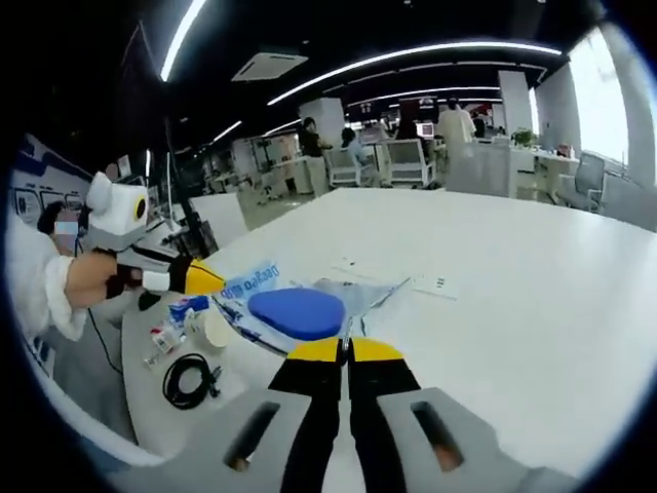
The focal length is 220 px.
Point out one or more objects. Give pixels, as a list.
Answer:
- coiled black cable (189, 380)

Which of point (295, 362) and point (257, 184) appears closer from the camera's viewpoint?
point (295, 362)

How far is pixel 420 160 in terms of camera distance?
7.241ft

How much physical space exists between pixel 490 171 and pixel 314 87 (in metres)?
5.128

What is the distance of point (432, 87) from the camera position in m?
4.327

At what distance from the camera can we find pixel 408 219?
640mm

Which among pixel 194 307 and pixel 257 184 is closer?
pixel 194 307

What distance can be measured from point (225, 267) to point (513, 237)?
81.1 centimetres

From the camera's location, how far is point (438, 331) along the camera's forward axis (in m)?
0.274

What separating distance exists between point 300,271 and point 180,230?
444 mm

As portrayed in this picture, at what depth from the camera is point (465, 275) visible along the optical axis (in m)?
0.362

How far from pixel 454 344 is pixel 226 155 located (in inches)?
222.32

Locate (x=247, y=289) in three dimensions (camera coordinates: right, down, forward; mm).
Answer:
(-101, 54, 220)

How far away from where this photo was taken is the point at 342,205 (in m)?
0.875

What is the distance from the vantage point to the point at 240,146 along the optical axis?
15.123ft

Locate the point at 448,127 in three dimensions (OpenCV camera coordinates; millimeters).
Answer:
(1278, -1325, 2077)

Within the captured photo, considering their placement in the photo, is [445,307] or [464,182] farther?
[464,182]

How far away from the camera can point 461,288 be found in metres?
0.338
